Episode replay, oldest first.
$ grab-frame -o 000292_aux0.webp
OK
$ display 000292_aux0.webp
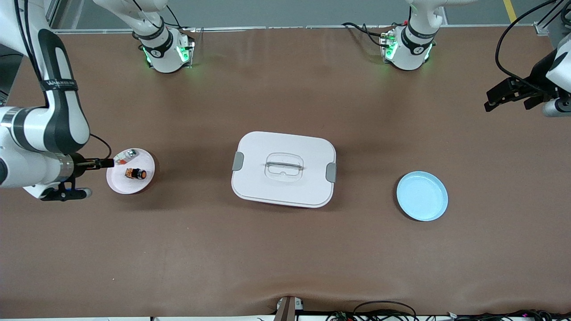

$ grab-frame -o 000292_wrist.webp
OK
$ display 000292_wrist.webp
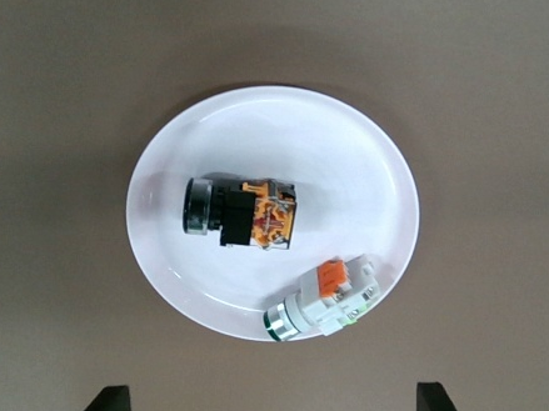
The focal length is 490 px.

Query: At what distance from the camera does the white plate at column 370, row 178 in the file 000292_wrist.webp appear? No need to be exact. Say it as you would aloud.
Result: thirty-one centimetres
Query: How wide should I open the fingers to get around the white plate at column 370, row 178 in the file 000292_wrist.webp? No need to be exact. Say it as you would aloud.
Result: eighteen centimetres
